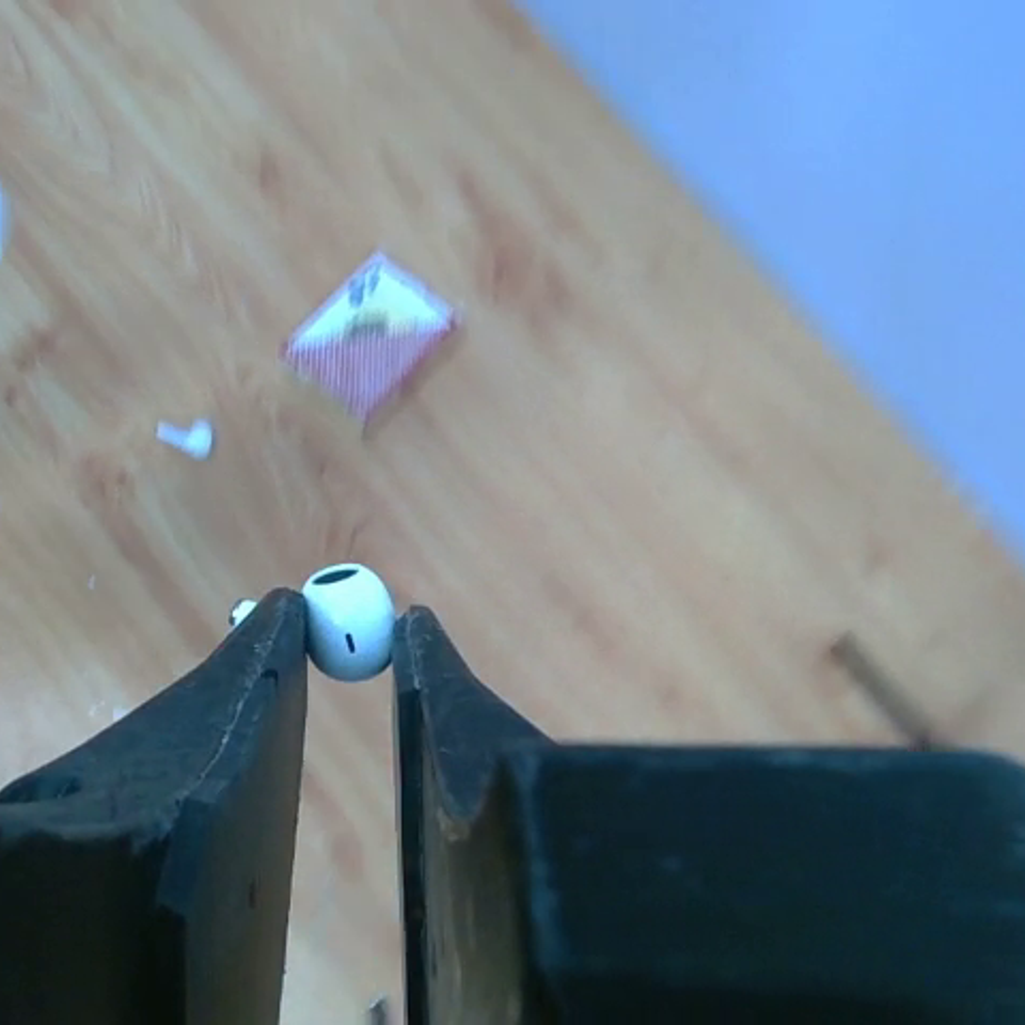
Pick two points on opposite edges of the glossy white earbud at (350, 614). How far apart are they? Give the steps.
True size ≈ 1.8 cm
Edge pixels: (344, 565), (359, 682)
Size in the image = sqrt((359 - 344)^2 + (682 - 565)^2) = 118 px
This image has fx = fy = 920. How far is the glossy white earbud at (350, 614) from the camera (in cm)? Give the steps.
Depth = focal length * true size / size in the image = 920 * 1.8 / 118 = 14.0 cm
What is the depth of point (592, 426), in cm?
55.2
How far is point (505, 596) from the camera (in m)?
0.507
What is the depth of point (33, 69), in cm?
57.5
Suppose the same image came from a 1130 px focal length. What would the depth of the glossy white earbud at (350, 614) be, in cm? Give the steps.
Depth = focal length * true size / size in the image = 1130 * 1.8 / 118 = 17.2 cm
